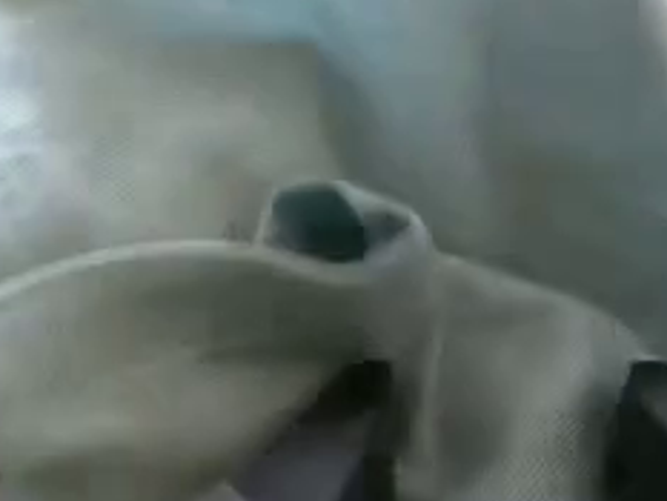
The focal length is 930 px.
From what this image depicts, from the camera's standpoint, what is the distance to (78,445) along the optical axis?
105 millimetres

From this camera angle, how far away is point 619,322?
108 millimetres

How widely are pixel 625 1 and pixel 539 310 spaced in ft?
0.120

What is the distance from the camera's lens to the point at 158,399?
104 millimetres

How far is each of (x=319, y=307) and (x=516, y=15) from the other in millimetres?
42

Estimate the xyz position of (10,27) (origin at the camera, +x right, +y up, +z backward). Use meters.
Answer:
(-0.040, 0.028, -0.121)

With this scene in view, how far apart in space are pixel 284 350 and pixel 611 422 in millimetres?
37

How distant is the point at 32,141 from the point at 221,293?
34 millimetres

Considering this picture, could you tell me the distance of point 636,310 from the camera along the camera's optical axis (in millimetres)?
109

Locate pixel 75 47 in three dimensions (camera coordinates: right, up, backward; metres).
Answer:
(-0.032, 0.026, -0.120)

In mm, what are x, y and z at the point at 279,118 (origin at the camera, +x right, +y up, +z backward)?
(-6, 16, -117)

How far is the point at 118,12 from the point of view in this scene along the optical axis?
0.120m

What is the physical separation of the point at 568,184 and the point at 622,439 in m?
0.031

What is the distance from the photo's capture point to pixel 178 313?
0.337 feet

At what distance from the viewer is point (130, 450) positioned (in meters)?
0.105

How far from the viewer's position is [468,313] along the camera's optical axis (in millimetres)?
105

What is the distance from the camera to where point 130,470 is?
0.107 m
